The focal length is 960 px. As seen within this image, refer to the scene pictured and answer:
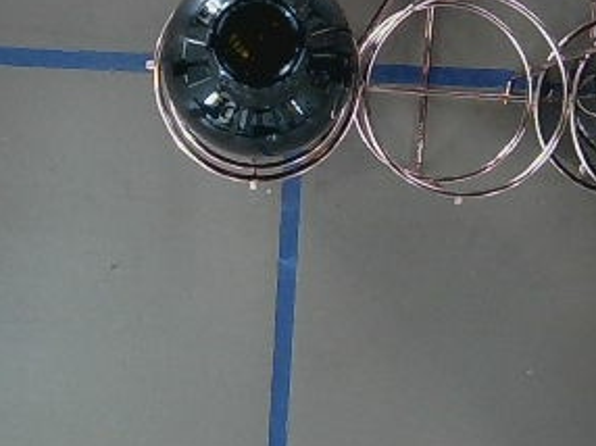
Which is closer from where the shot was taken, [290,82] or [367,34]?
[290,82]

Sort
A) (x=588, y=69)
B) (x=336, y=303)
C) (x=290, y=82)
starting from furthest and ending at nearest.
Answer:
1. (x=336, y=303)
2. (x=588, y=69)
3. (x=290, y=82)

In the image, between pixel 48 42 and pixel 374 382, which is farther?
pixel 374 382

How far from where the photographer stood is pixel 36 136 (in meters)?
0.510

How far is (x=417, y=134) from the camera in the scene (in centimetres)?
51.1

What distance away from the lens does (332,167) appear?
1.690ft

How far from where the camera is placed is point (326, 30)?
339 mm

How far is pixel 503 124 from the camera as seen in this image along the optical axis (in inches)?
20.18

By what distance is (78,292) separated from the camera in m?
0.524

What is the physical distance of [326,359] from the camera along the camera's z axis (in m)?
0.532

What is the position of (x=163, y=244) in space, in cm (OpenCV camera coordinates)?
(-7.2, 1.1, 52.1)

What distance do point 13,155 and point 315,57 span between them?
241 mm

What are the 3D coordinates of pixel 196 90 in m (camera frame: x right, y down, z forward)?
(-0.036, -0.047, 0.338)

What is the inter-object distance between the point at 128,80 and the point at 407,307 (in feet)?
0.635

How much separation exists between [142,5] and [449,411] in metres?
0.275

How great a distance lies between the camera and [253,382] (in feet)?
1.751

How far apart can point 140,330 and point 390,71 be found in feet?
0.634

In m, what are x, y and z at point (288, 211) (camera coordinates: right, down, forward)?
(-0.005, -0.006, 0.519)

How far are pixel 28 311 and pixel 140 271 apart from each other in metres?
0.064

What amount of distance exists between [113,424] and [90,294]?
2.84 inches

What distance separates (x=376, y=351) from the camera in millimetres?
532

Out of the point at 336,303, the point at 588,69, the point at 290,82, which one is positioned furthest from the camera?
the point at 336,303

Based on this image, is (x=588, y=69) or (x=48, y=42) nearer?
(x=588, y=69)
